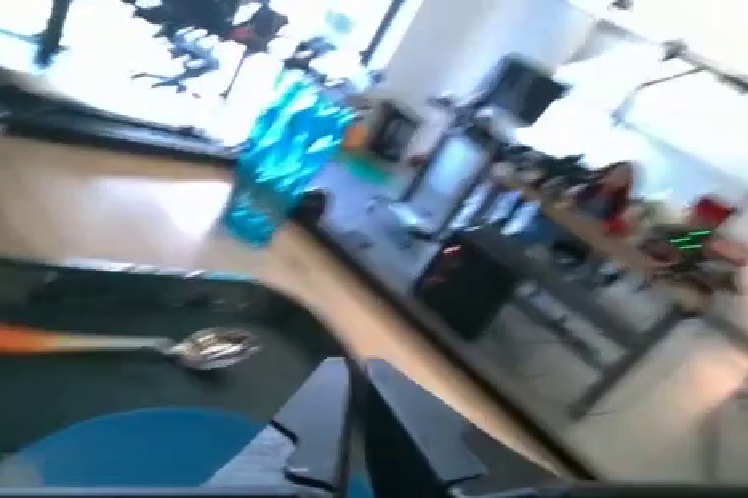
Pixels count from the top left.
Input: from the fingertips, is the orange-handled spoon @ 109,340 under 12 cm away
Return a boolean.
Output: False
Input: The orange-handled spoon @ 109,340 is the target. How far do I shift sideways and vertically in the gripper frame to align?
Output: 13.2 cm to the left, 8.3 cm down
